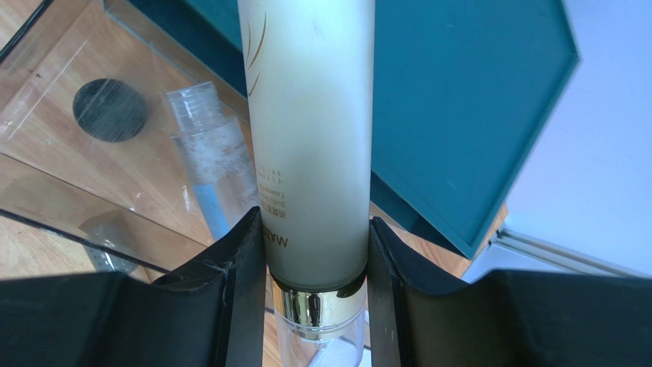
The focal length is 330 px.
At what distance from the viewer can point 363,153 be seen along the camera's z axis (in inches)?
4.31

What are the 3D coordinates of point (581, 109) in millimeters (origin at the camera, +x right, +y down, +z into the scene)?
(320, -89, 400)

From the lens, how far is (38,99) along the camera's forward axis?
0.765 ft

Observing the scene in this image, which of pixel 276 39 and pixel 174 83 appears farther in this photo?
pixel 174 83

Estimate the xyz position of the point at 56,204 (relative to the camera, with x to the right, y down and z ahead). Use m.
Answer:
(-0.206, 0.017, 0.252)

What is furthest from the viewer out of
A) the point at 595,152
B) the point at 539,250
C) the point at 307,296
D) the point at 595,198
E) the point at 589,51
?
the point at 539,250

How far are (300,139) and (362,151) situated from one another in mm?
22

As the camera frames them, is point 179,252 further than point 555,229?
No

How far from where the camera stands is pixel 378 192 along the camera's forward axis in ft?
1.06

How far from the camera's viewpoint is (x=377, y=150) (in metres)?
0.21

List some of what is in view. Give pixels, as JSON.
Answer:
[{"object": "clear spray bottle", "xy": [210, 164]}]

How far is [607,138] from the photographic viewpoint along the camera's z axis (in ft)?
1.32

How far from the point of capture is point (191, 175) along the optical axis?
0.19 m

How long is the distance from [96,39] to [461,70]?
0.887ft

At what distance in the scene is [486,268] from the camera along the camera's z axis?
67.9cm

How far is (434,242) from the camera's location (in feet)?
1.07

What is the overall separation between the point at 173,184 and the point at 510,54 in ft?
1.00

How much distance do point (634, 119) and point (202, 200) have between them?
463 millimetres
